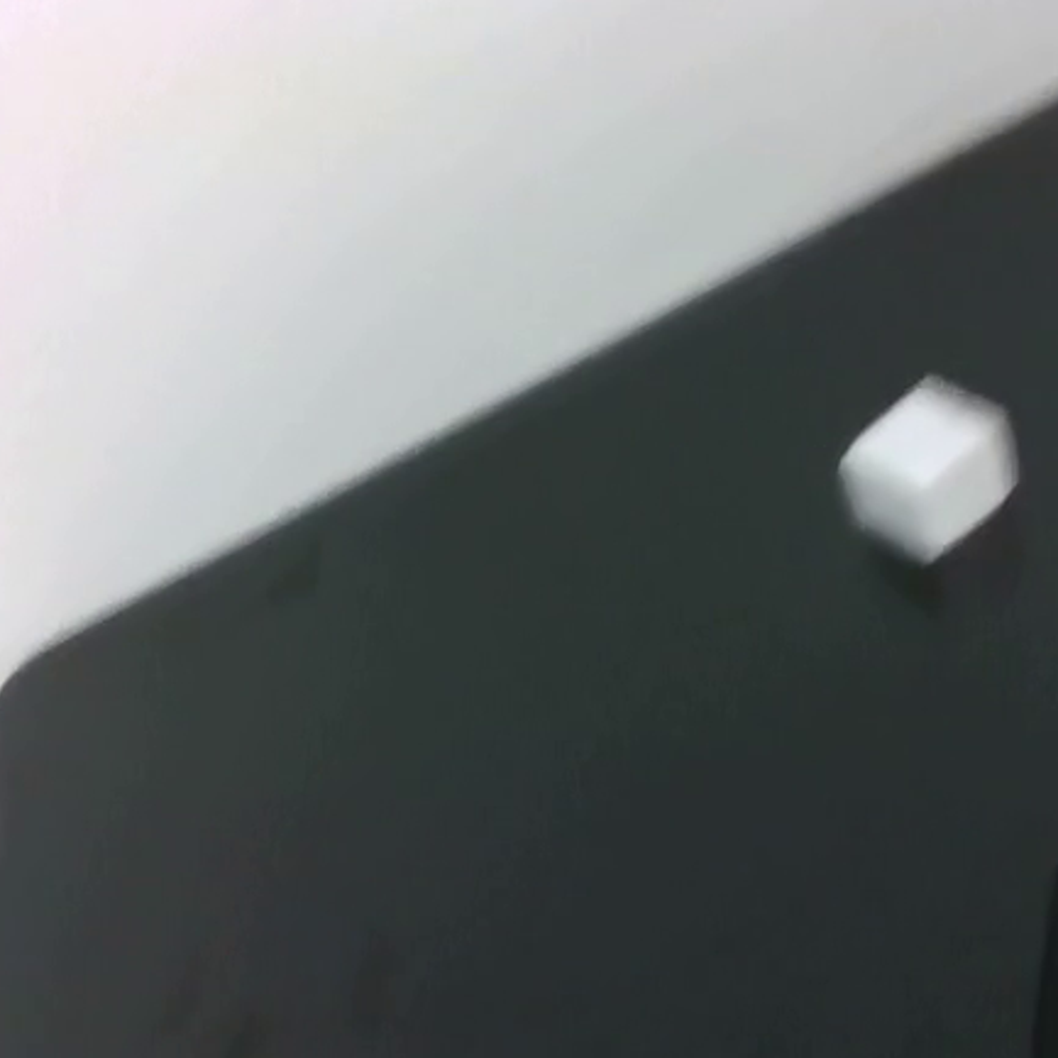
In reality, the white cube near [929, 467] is 45 millimeters wide.
